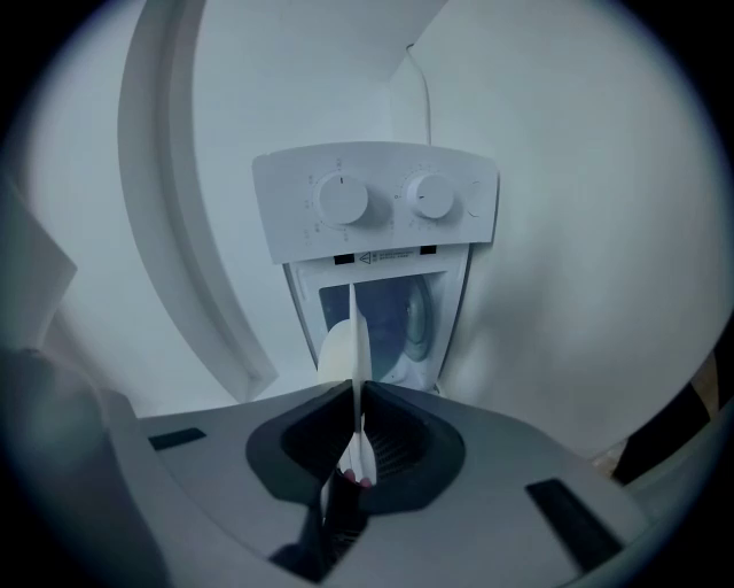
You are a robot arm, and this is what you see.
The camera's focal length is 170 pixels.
Depth of point (457, 211) from the viewer, in cm? Reply in plain English.
It's about 15.4 cm away.
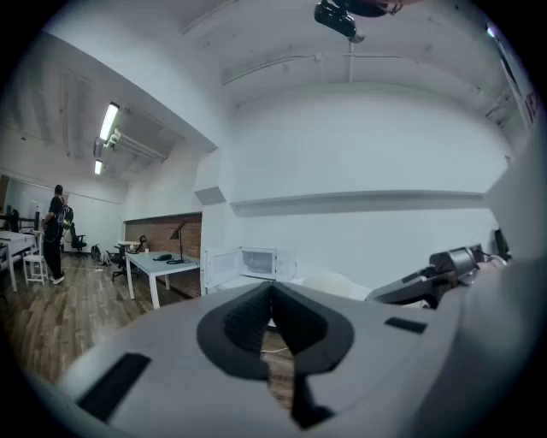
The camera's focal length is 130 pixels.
Depth of point (238, 260) from the viewer, in cm? Reply in plain English.
It's about 104.2 cm away.
